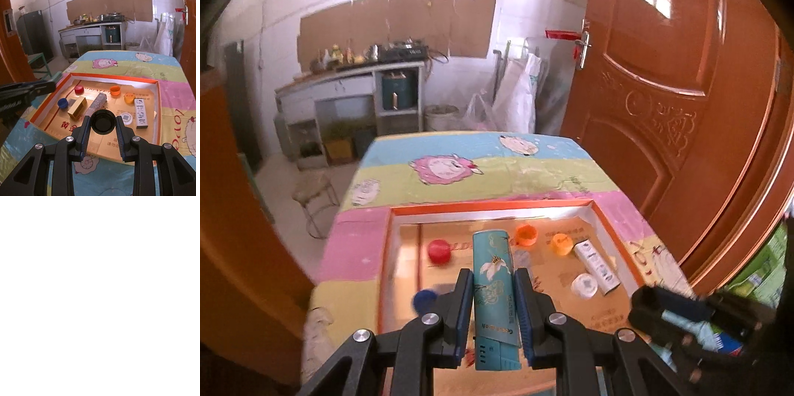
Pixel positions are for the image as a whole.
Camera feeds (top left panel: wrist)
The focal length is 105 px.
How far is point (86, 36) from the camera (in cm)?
187.0
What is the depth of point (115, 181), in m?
0.13
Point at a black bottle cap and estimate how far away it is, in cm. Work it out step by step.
Position in the image: (103, 121)
Opposite edges: (103, 109), (103, 135)
Apparent size = 135 − 109 = 26 px
Physical size ≈ 3.1 cm
Distance = focal length × physical size / apparent size = 105 × 3.1 / 26 = 12.5 cm
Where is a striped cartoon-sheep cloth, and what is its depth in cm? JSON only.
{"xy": [170, 94], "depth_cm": 27.0}
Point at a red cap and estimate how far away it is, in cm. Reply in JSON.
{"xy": [79, 89], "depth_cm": 31.2}
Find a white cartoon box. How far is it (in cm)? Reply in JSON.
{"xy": [141, 114], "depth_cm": 21.8}
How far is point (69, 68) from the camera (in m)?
0.47
